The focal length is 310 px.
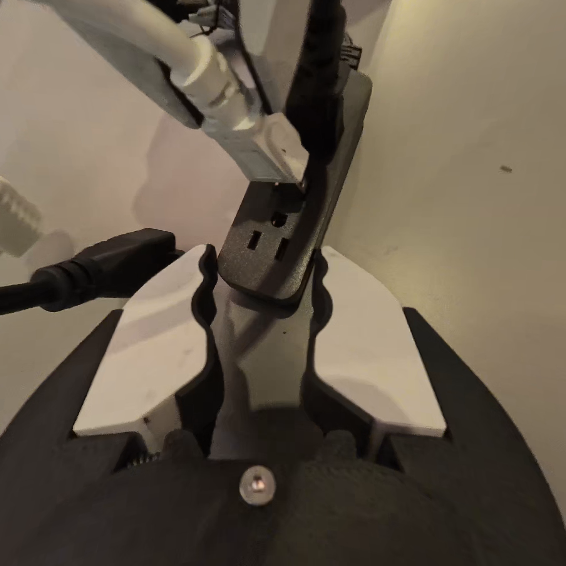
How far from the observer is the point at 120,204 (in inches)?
7.31

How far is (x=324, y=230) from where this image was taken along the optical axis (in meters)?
0.136

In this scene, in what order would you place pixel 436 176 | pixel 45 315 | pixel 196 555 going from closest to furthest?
pixel 196 555
pixel 436 176
pixel 45 315

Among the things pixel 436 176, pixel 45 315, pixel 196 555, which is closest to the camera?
pixel 196 555

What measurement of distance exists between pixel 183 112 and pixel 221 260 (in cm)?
6.1

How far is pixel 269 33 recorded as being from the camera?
72 millimetres

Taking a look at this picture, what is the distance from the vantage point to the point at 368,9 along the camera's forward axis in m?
0.187

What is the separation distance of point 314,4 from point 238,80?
28 millimetres

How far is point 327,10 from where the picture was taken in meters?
0.082

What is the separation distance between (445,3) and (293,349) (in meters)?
0.215

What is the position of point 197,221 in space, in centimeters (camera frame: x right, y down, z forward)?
(-4.9, -3.5, 17.2)

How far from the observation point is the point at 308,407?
78 millimetres

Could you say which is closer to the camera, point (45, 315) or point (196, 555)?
point (196, 555)

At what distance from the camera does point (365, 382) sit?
0.073 metres

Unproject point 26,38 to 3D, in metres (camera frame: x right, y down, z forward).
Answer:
(-0.226, -0.215, 0.251)

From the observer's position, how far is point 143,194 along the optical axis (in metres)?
0.184

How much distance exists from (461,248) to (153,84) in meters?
0.137

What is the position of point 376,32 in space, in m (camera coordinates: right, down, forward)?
(0.055, -0.149, 0.182)

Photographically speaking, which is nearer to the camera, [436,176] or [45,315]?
[436,176]

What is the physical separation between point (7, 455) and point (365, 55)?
229 mm

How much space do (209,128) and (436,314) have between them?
0.385 feet

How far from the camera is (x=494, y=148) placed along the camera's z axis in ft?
0.498
